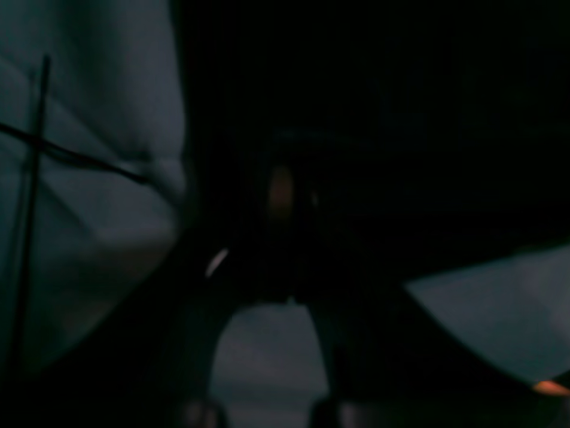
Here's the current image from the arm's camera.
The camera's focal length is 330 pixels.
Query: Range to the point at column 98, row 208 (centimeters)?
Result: It's roughly 14.4 cm from the lens.
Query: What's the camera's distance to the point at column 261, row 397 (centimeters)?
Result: It's roughly 15.6 cm from the lens.
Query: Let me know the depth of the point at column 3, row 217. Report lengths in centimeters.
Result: Maybe 13.5 cm.
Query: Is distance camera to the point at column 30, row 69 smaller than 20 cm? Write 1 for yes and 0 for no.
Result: 1
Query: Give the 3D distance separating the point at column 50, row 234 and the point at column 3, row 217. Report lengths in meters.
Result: roughly 0.020 m
